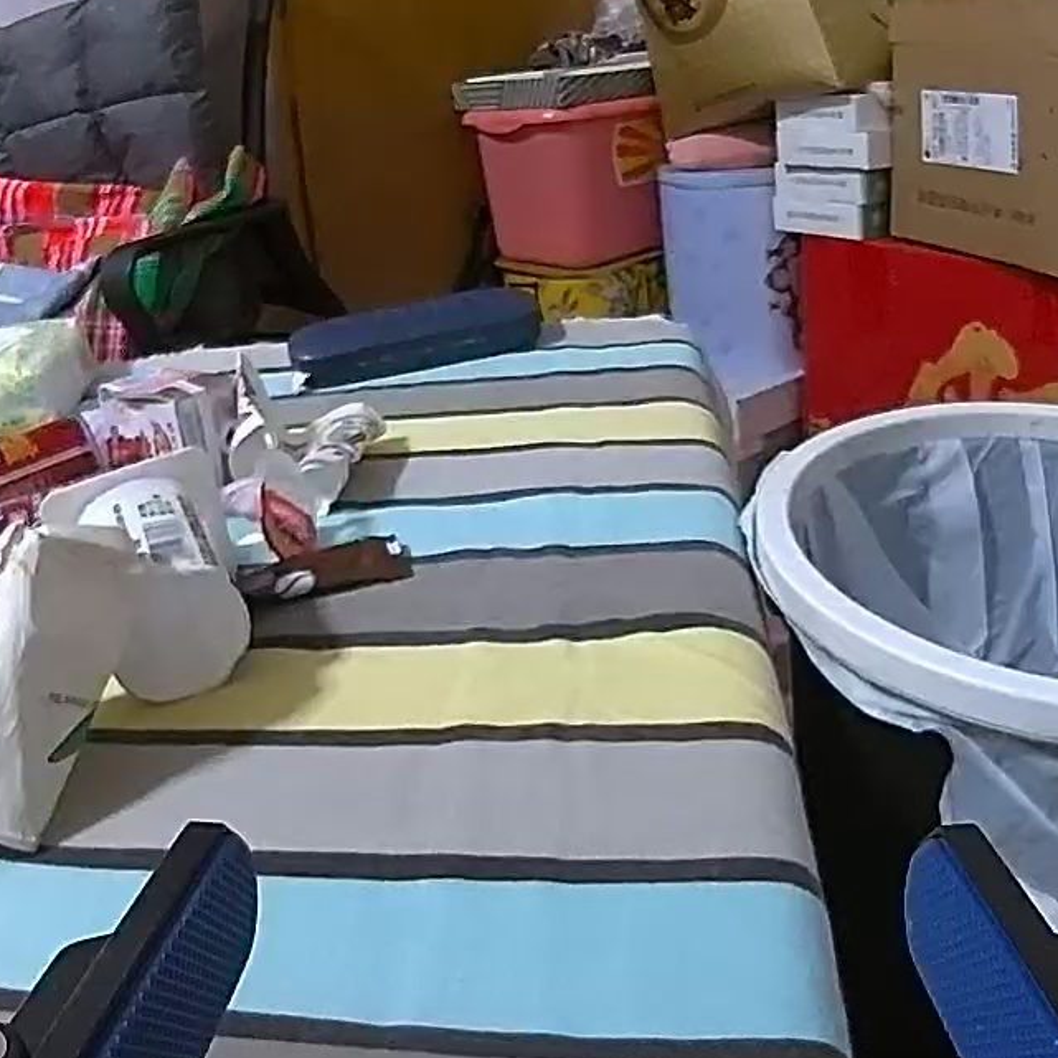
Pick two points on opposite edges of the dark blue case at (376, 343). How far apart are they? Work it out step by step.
Actual size ≈ 14.2 cm
Edges: (291, 362), (536, 310)
Size in pixels = √((536 - 291)² + (362 - 310)²) = 250 px
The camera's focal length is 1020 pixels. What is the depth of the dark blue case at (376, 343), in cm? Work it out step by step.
Depth = focal length · actual size / size in pixels = 1020 · 14.2 / 250 = 57.9 cm
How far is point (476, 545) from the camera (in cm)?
36.6
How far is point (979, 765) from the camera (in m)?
0.273
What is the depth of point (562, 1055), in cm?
17.8
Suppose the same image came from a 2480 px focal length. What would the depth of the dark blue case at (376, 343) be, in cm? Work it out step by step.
Depth = focal length · actual size / size in pixels = 2480 · 14.2 / 250 = 140.9 cm
